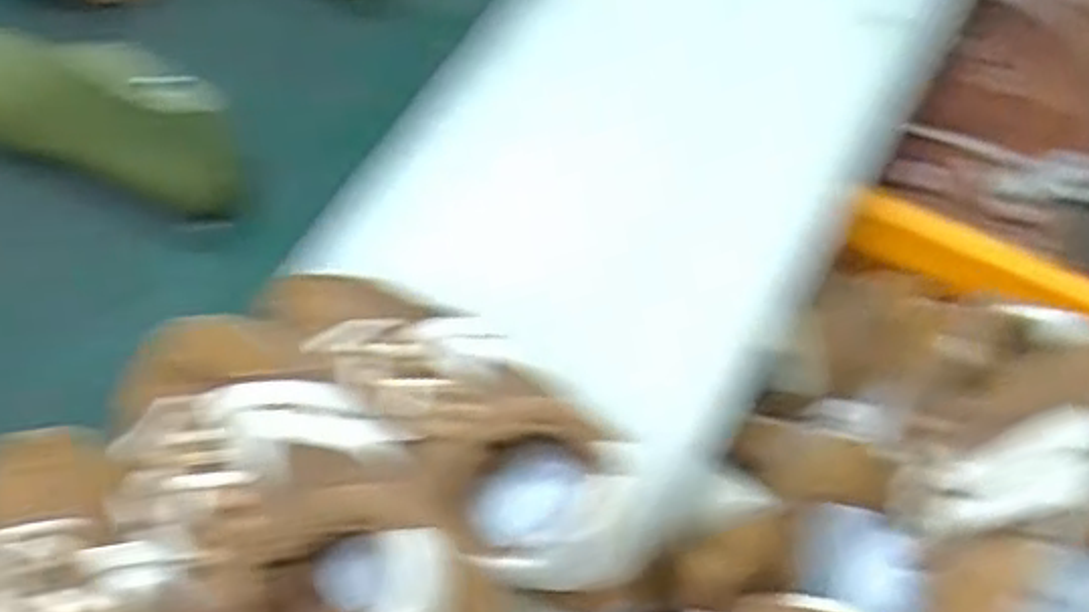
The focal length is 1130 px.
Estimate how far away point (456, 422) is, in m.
0.507
